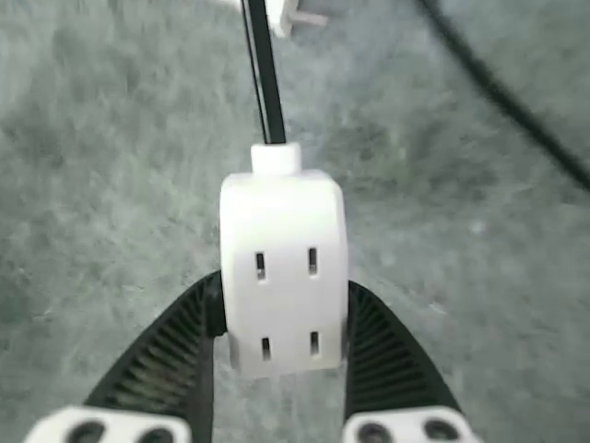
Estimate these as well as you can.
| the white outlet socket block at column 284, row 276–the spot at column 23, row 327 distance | 0.15 m |
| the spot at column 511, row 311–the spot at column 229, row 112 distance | 0.14 m |
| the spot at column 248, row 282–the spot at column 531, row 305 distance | 0.13 m |
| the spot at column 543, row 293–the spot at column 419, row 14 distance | 0.12 m |
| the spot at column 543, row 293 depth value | 0.18 m |
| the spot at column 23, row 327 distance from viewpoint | 0.19 m |
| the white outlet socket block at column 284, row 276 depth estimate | 0.11 m |
